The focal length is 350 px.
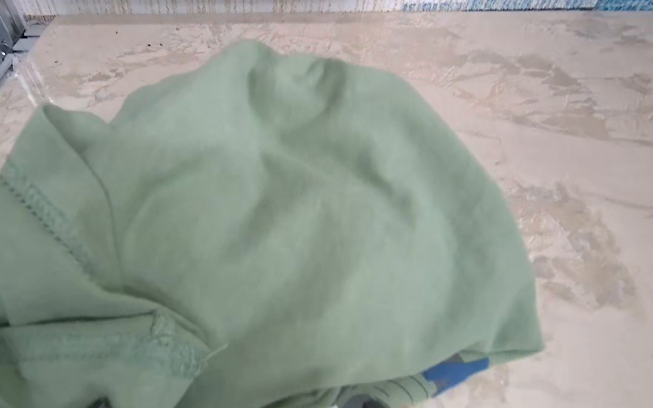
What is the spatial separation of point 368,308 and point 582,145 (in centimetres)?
23.4

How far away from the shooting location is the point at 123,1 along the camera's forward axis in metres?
0.347

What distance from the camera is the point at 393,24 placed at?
0.379m

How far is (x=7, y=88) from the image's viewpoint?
0.248 m

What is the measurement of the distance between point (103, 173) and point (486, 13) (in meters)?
0.411

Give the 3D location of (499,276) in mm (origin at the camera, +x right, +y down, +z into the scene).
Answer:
(62, 26, 153)

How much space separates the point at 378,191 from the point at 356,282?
0.124 feet

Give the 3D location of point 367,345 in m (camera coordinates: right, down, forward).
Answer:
(0.012, 0.045, 0.126)

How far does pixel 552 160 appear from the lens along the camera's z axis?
0.280 meters

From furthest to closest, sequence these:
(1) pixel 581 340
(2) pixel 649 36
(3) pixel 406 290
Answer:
(2) pixel 649 36 → (1) pixel 581 340 → (3) pixel 406 290

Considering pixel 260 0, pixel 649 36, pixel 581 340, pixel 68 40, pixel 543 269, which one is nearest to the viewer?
pixel 581 340

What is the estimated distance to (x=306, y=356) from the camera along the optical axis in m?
0.113

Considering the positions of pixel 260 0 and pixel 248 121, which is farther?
pixel 260 0

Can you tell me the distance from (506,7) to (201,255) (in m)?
0.449

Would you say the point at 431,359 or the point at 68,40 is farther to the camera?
the point at 68,40

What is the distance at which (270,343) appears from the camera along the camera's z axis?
110mm

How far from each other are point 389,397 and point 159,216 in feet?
0.367

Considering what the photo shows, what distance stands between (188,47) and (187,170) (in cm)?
24.3

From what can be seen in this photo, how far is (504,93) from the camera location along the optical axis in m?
0.324

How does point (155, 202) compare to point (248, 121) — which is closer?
point (155, 202)

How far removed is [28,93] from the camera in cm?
24.8

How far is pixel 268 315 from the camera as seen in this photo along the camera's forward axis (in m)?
0.113

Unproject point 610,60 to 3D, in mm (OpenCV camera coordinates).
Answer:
(225, -110, 371)
